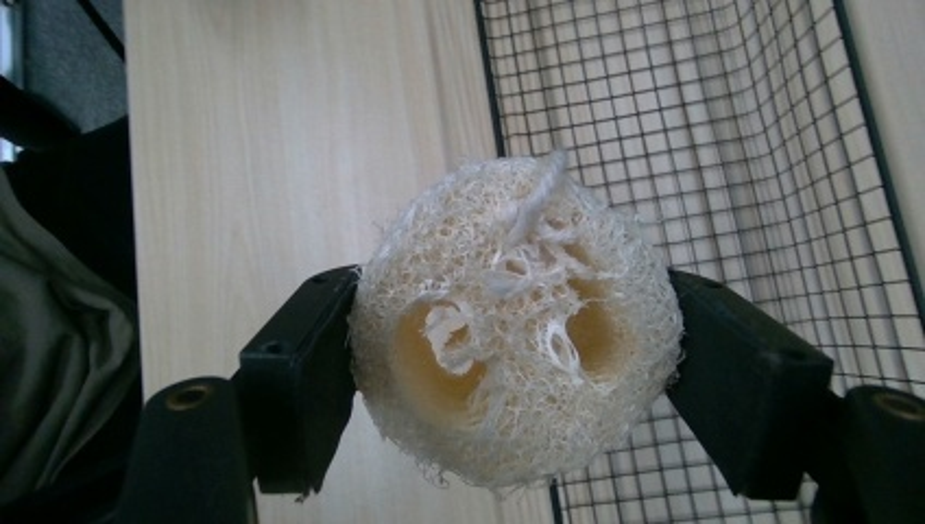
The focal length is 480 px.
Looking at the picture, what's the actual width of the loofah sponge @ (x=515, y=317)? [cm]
4.9 cm.
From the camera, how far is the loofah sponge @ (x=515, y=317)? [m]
0.072 m.
